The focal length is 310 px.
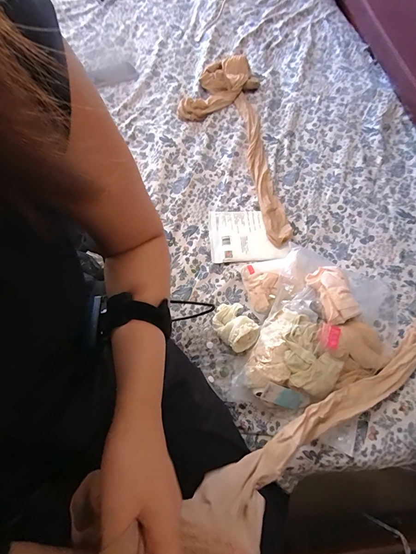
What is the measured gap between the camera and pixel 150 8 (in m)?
1.19

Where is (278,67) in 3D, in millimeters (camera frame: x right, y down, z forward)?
(236, -702, 1025)

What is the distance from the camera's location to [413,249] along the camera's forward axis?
68.8 cm

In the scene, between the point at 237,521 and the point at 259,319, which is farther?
the point at 259,319

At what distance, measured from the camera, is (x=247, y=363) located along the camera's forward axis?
516 mm

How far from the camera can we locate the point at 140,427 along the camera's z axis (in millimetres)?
250

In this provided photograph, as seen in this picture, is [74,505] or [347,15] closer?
[74,505]

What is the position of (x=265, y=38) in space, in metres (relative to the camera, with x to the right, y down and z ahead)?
(0.209, -0.860, 1.102)

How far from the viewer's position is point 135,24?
1.12 m

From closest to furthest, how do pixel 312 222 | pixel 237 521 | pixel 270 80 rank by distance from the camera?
1. pixel 237 521
2. pixel 312 222
3. pixel 270 80

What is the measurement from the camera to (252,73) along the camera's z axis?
99.5cm

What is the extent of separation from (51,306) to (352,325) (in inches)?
19.02

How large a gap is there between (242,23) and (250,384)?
1.30 metres

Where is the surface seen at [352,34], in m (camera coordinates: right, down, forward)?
(0.534, -0.896, 1.128)

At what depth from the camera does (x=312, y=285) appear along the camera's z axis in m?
0.56

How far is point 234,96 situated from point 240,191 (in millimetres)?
370

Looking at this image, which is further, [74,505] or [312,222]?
[312,222]

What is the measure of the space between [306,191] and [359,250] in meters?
0.20

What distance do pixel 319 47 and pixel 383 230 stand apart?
78.7 cm

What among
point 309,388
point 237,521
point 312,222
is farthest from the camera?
point 312,222

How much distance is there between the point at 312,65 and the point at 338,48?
130 millimetres

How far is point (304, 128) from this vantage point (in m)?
0.87

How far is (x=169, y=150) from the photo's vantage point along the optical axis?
78.9 centimetres
